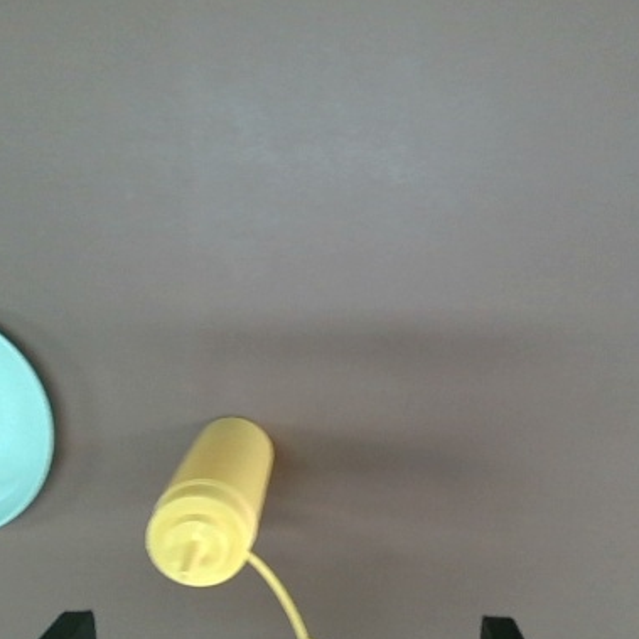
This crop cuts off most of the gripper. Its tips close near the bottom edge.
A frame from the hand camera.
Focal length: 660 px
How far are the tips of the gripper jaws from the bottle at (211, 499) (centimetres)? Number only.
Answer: 23.5
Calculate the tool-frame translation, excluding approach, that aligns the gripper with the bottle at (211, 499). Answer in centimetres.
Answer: left 6.3 and down 3.0
